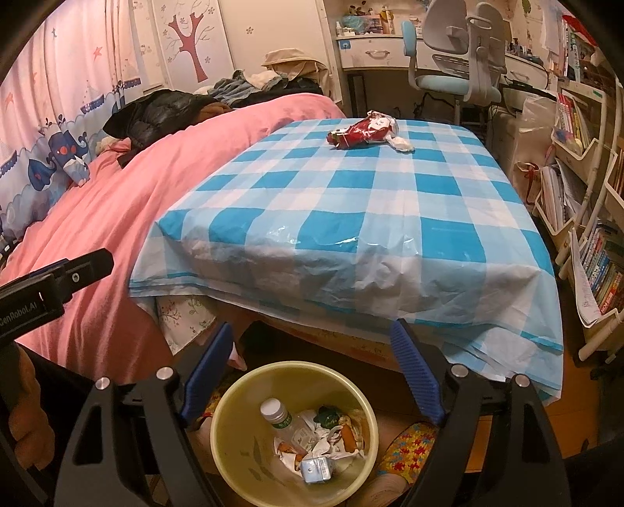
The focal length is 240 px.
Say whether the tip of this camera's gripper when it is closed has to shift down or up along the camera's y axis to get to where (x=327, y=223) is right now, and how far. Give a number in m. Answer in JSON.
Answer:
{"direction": "up", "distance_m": 0.073}

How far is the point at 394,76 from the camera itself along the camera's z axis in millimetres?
1273

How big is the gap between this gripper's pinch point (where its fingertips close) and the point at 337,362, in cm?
45.4

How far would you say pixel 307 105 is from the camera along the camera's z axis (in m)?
0.72

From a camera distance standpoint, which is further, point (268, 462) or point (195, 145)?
point (195, 145)

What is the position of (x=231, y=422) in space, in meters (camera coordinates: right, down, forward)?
(-0.119, 0.239, 0.285)

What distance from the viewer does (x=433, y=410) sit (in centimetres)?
5.8

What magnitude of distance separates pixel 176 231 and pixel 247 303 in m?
0.14

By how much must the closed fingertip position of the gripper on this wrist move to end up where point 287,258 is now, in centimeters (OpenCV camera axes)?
(-2.4, -4.0, 8.8)

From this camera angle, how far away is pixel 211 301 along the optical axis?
349 millimetres

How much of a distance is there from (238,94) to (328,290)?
3.827 feet

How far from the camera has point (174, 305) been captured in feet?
1.07

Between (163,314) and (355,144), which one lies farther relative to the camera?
(355,144)

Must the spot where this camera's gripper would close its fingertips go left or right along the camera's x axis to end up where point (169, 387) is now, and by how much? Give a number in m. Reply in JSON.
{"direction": "left", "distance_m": 0.049}

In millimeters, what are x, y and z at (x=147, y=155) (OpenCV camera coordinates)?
(-529, -344, 580)

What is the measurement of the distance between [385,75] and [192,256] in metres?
1.83

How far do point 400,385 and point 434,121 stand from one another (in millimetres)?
1586

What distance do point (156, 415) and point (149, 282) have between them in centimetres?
31.1

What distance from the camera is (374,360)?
349 mm

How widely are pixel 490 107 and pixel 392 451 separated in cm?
158.7

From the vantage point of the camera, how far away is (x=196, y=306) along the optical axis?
1.093 ft

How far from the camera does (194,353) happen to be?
82 millimetres

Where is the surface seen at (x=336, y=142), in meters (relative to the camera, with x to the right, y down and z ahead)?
(0.044, -0.211, 0.386)

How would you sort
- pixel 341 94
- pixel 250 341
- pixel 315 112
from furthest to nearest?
pixel 341 94 > pixel 315 112 > pixel 250 341

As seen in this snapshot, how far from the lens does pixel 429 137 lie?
0.40 m

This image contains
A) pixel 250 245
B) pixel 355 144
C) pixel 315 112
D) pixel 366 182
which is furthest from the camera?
pixel 315 112

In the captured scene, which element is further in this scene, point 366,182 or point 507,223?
point 366,182
